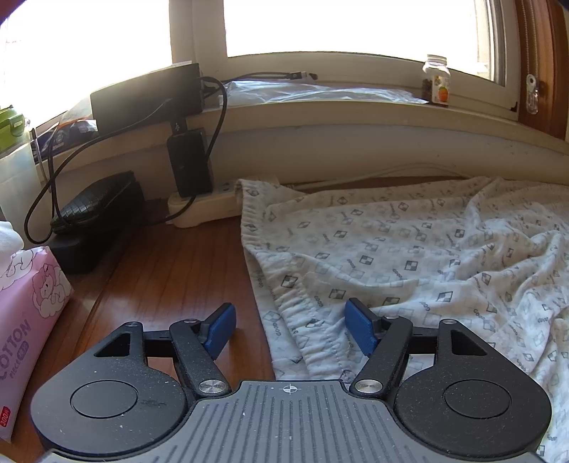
pixel 413,169 range from camera	14 inches
farther object (pixel 331,244 | pixel 156,42)	pixel 156,42
distance from camera to pixel 178,353	3 inches
